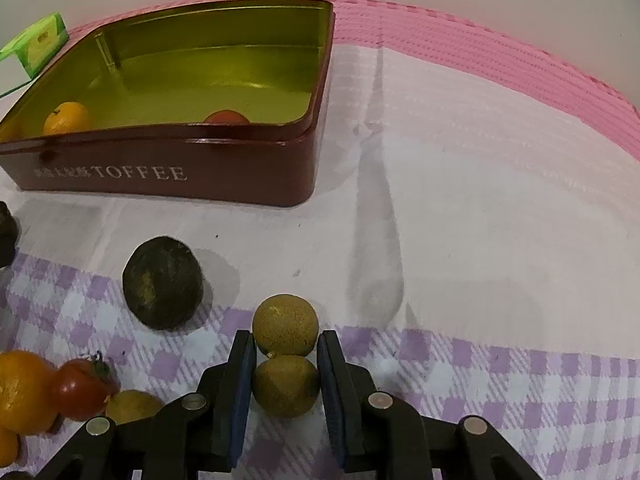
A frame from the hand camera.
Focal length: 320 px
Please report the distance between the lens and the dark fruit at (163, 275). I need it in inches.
4.6 in
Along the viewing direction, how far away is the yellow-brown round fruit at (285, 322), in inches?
4.5 in
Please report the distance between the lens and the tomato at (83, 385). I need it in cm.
10.3 cm
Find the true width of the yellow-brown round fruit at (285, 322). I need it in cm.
2.5 cm
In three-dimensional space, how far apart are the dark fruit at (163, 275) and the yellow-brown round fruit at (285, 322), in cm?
5.0 cm
